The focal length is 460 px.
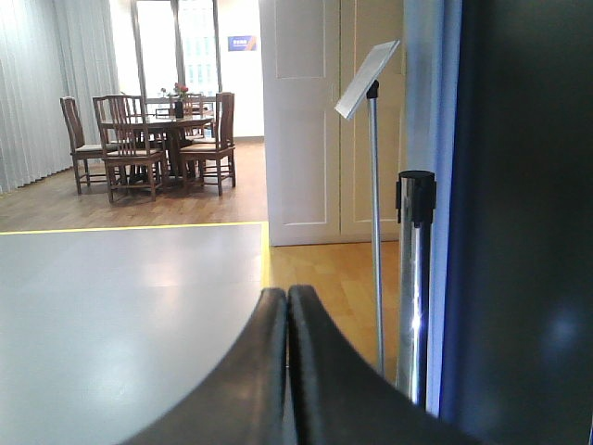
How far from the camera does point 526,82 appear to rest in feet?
2.524

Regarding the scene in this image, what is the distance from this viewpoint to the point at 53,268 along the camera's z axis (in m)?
2.834

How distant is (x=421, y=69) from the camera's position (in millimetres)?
1017

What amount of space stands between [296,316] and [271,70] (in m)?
2.775

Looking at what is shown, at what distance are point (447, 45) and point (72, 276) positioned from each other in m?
2.449

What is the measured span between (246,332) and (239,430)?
3.1cm

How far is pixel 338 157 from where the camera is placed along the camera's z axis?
2894 mm

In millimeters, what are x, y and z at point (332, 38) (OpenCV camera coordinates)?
(275, -965, 2699)

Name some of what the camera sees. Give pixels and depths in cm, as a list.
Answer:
- grey floor [121, 316]: 219.8 cm

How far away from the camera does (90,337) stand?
2.033 metres

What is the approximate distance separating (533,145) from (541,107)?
0.063 m

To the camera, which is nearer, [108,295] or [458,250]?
[458,250]

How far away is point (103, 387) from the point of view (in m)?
1.694

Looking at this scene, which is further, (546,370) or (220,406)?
(546,370)

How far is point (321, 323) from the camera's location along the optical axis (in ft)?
0.317

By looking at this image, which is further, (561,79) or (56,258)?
(56,258)

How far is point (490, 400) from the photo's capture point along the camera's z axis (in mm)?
960

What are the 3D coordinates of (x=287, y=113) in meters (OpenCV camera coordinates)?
(0.016, -0.553, 2.826)
